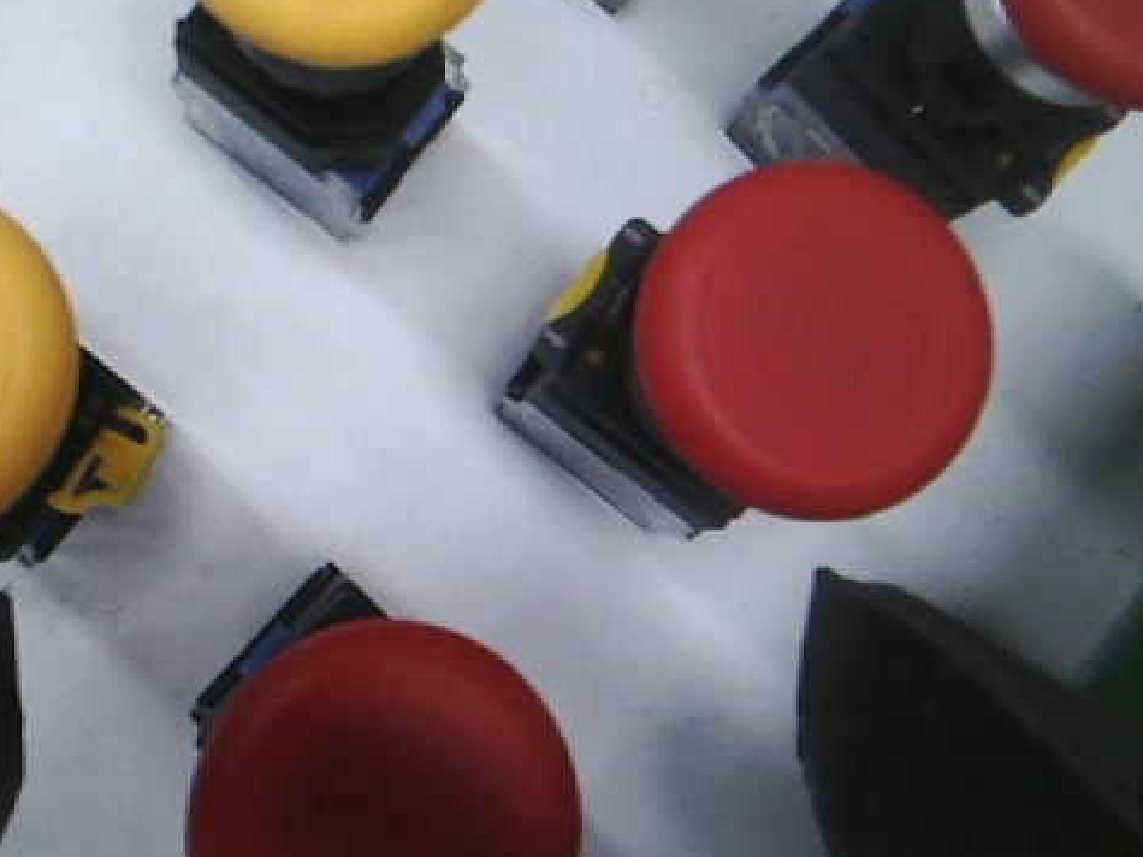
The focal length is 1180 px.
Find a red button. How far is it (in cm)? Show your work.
Position in the image: (383, 814)
Edges: (188, 823), (581, 823)
Apparent size = 581 - 188 = 393 px
Actual size ≈ 3.8 cm
Depth = focal length · actual size / apparent size = 1180 · 3.8 / 393 = 11.4 cm
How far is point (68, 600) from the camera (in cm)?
18.3
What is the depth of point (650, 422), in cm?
14.5
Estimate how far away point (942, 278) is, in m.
0.125
